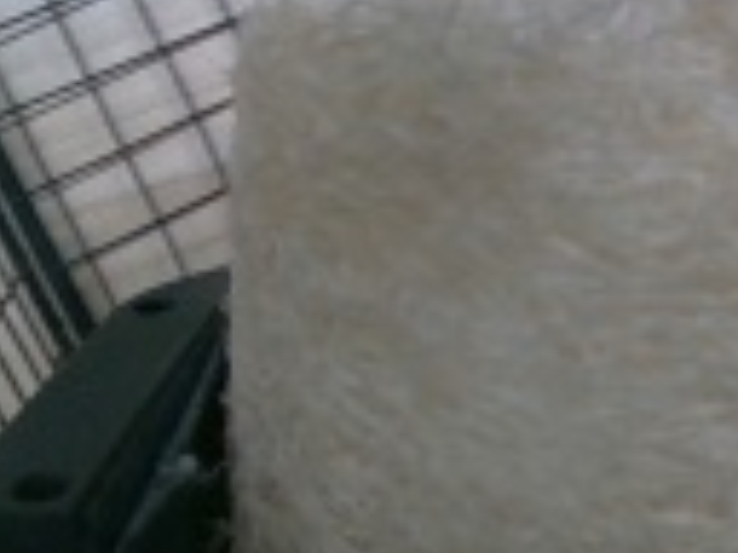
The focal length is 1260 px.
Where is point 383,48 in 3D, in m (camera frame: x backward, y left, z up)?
(-0.068, -0.001, 0.012)

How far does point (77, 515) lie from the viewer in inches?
2.75

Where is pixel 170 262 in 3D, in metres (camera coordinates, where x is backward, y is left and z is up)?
(-0.223, 0.033, 0.003)

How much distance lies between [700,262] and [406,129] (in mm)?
17

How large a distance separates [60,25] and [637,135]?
167 mm

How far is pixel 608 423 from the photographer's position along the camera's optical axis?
0.067m

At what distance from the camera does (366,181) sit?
69mm

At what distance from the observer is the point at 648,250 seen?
64 millimetres

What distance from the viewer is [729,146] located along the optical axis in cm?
6.3

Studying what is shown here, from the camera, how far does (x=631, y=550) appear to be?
0.069 metres

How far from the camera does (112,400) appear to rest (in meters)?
0.082

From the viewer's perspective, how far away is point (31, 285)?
0.711 feet

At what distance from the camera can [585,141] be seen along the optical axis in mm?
64

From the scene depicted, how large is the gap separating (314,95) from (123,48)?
0.153m

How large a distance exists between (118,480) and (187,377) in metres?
0.014

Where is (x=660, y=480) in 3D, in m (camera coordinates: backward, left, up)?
(-0.067, -0.016, -0.011)

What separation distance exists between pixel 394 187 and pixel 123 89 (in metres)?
0.156

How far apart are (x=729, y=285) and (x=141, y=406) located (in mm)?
38
